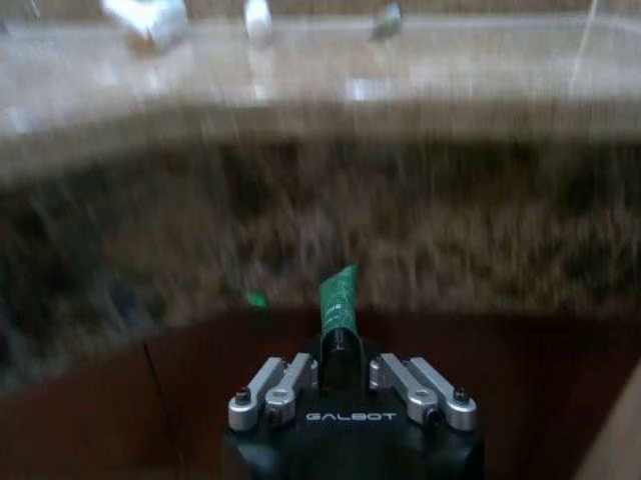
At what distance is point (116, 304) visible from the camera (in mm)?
363

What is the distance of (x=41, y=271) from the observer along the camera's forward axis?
0.31m

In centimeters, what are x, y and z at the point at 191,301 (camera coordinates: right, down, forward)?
(-15.7, 5.0, 38.7)

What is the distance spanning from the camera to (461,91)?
223 mm

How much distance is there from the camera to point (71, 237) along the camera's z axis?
31.0cm

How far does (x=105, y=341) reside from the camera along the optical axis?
37.5cm

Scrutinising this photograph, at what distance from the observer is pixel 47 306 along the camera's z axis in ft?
1.08

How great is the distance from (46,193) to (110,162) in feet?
0.18

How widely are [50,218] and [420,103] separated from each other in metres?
0.33

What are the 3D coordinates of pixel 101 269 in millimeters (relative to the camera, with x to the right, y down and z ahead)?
(-231, 18, 337)

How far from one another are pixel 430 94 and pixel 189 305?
12.38 inches

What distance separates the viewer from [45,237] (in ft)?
0.98

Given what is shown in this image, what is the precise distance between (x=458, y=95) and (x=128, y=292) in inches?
14.13

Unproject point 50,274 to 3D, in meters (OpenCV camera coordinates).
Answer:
(-0.267, 0.021, 0.316)

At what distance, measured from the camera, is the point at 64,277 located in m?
0.32

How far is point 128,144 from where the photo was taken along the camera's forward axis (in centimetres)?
28.3

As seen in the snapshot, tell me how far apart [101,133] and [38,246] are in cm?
11.0

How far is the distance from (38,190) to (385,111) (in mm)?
294
